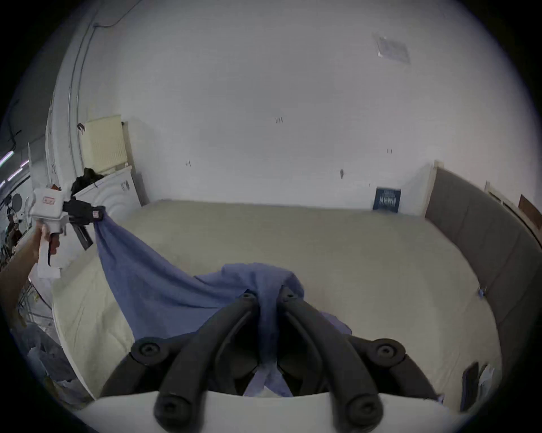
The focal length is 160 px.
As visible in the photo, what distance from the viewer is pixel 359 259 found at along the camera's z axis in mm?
488

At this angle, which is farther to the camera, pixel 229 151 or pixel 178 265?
pixel 229 151

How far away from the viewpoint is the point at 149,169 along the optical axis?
106.6 centimetres

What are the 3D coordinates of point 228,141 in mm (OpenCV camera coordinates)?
(-250, -441, 849)

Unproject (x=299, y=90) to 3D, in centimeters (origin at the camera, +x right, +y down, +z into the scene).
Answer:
(14.1, -64.0, 63.7)

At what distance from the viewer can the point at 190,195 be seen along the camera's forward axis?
109.3cm

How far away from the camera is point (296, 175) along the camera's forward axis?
86.6cm

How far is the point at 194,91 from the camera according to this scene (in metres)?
0.714

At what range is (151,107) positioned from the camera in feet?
2.601

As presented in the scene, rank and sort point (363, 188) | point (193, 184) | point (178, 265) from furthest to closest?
point (193, 184)
point (363, 188)
point (178, 265)

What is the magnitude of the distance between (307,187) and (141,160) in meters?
1.378

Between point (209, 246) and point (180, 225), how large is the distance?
0.294m

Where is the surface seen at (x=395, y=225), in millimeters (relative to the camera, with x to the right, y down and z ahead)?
(614, 45, 639)

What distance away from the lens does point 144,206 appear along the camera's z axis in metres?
1.061

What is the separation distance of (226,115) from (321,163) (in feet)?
1.966

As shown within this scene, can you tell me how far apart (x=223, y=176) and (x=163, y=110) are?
0.697 m

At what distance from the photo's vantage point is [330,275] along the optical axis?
0.447 metres

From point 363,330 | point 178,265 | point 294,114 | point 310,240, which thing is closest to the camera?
point 363,330

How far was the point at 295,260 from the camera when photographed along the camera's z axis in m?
0.516

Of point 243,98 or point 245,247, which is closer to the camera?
point 245,247

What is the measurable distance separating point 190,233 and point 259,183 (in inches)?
19.01

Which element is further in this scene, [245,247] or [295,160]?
[295,160]

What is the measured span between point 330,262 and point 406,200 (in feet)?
2.441
